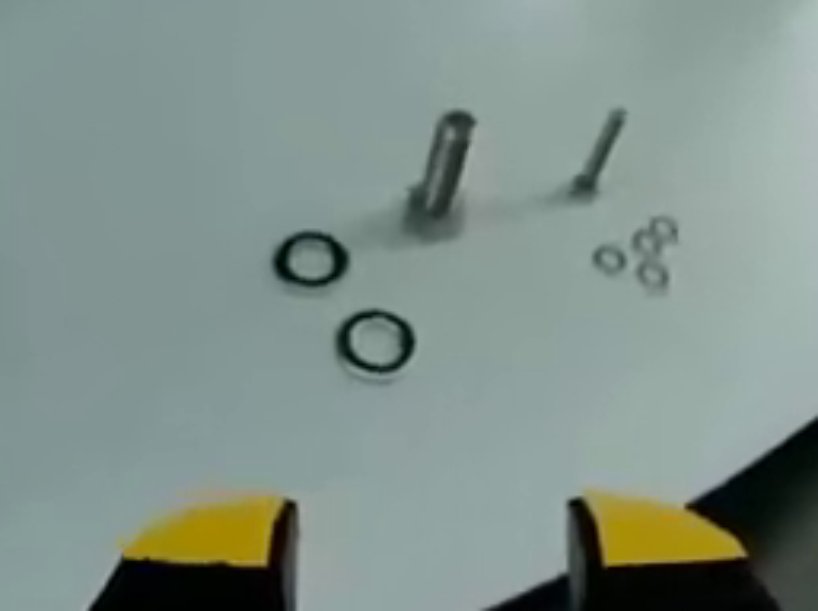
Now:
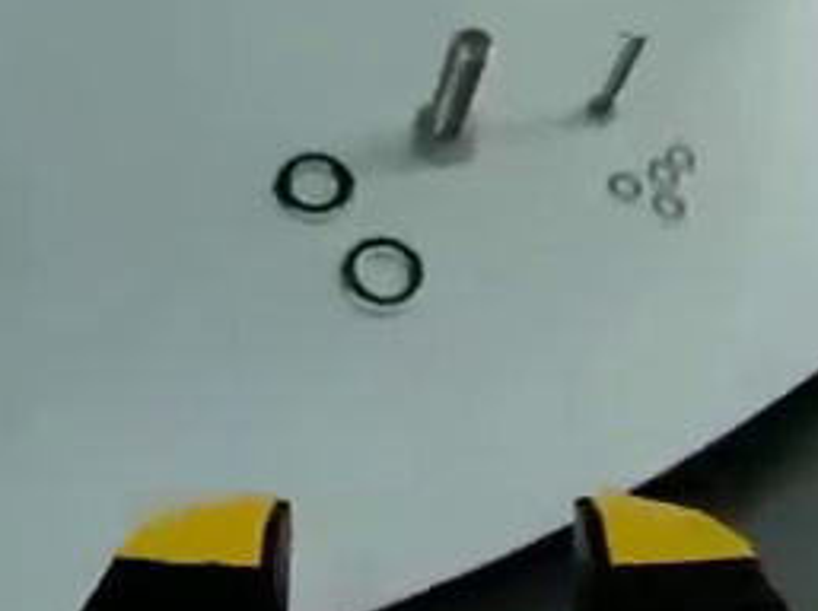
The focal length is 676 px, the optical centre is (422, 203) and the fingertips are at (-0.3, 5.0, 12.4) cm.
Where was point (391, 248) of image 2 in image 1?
[385, 320]
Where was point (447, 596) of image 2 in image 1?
out of view
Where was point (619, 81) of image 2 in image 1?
[601, 157]
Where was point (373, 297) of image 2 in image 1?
[367, 365]
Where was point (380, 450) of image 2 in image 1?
[374, 506]
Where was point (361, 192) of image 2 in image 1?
[355, 267]
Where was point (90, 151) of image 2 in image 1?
[97, 227]
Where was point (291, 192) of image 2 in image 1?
[288, 268]
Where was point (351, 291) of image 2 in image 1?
[345, 359]
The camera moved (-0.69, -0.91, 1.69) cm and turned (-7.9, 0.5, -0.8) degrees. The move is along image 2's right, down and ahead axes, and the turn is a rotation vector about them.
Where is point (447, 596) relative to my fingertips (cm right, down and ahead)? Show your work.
Match in image 1: out of view, so can't triangulate
Estimated depth ≈ 22.1 cm
Right of the camera ≈ 0.9 cm
Down from the camera ≈ 14.6 cm
From the fingertips = (right, down, depth) - fingertips = (0.9, 14.6, 22.1) - (-0.3, 5.0, 12.4) = (1.2, 9.6, 9.7) cm
Between the fingers? no
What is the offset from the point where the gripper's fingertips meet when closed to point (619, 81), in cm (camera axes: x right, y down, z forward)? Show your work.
Match in image 1: (601, 157)
Lens distortion: too large to triangulate
Estimated depth ≈ 34.3 cm
Right of the camera ≈ 10.4 cm
Down from the camera ≈ -6.5 cm
From the fingertips = (right, down, depth) - fingertips = (10.4, -6.5, 34.3) - (-0.3, 5.0, 12.4) = (10.7, -11.5, 21.9) cm
Between the fingers? no
